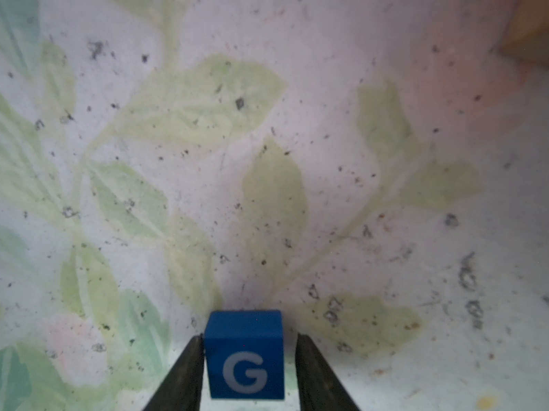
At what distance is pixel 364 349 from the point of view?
10.1cm

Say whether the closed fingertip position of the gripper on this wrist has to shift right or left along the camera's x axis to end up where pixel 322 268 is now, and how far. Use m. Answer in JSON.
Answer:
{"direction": "right", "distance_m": 0.030}

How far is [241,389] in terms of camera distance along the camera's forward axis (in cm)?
8.4

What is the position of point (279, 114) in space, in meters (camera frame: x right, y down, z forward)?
(0.001, -0.029, 0.082)

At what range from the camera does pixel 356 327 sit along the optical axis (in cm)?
9.9

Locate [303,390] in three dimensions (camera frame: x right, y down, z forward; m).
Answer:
(0.010, 0.061, 0.079)

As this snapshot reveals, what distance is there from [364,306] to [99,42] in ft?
0.440

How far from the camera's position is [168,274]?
92 mm

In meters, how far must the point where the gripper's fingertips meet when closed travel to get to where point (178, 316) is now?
0.033

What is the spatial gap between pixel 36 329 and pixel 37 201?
60 millimetres

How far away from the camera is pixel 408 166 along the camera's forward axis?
0.286 feet

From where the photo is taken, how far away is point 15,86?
0.076 meters

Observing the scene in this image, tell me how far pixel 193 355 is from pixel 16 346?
0.101 m

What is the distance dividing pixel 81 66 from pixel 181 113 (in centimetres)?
3.8

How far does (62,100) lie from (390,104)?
115mm

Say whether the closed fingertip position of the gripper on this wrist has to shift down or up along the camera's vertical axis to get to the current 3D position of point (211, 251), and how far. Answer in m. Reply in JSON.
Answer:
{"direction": "up", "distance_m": 0.037}

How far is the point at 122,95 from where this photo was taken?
79mm

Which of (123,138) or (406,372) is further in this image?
(406,372)

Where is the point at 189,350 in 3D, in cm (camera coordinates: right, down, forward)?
(-3.1, 4.9, 7.8)

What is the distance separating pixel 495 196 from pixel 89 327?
0.172m

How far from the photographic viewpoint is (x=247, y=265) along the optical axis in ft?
0.302

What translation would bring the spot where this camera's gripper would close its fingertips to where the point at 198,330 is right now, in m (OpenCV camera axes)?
(-0.023, -0.003, 0.006)

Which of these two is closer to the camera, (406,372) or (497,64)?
(497,64)

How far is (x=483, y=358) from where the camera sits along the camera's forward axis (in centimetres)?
10.3
